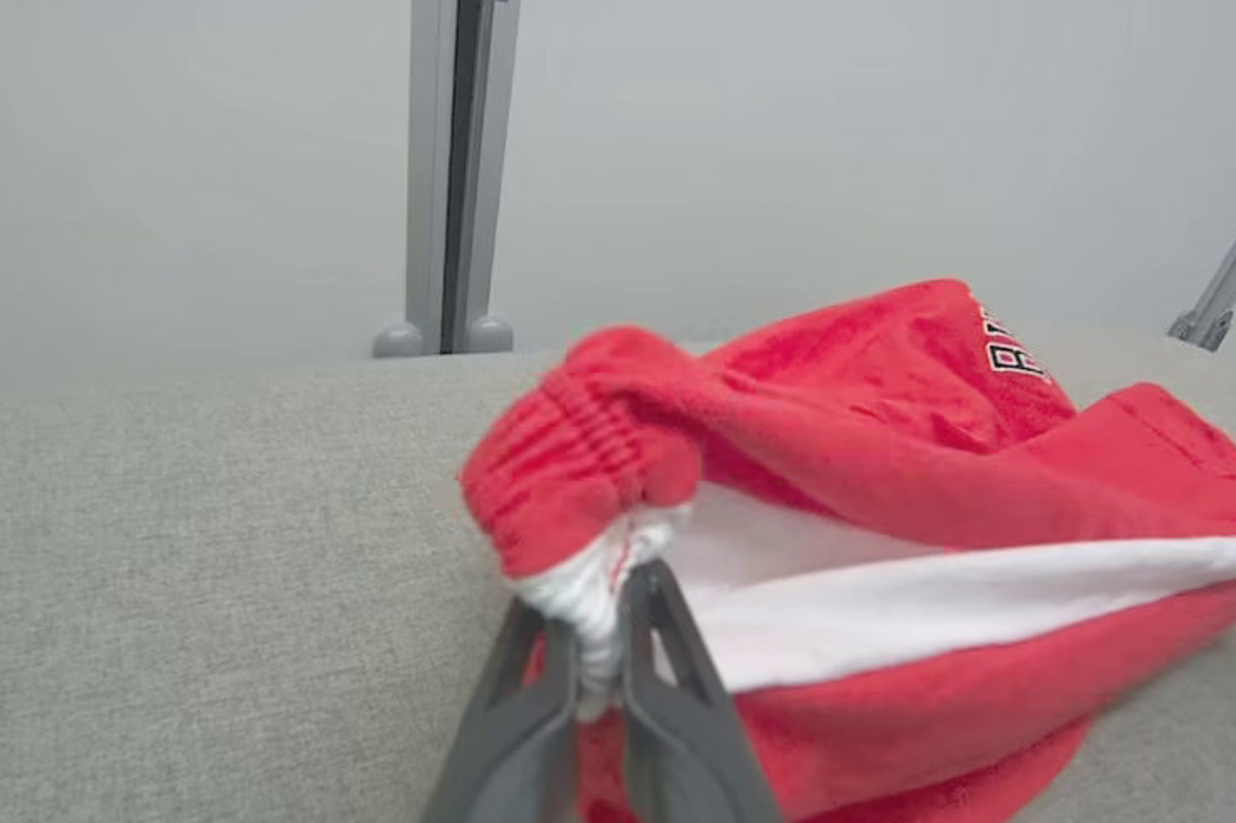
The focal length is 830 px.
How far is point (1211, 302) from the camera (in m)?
1.131
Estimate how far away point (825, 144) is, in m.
0.720
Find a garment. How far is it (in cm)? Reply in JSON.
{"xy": [961, 550], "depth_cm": 15.7}
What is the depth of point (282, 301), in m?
0.598
